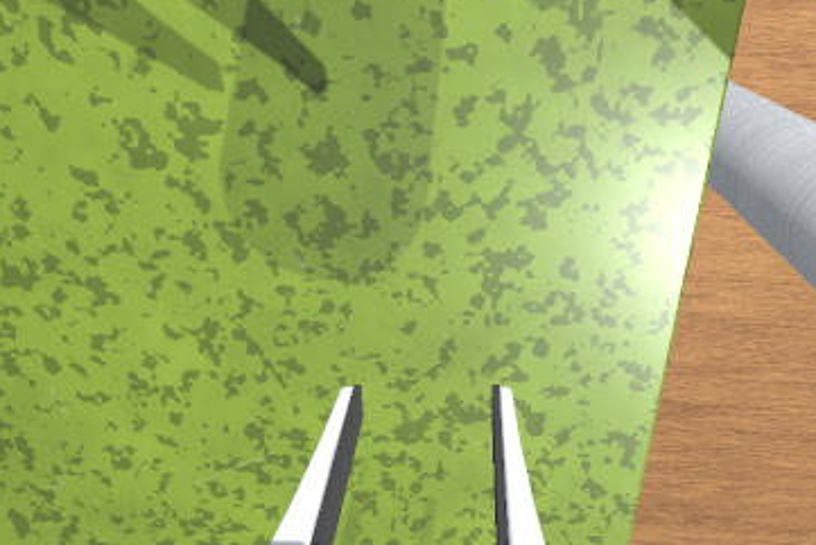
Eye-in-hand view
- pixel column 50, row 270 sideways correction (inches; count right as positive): -6
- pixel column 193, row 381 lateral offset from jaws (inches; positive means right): -4
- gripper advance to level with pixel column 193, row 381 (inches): 4
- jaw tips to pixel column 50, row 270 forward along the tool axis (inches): 4
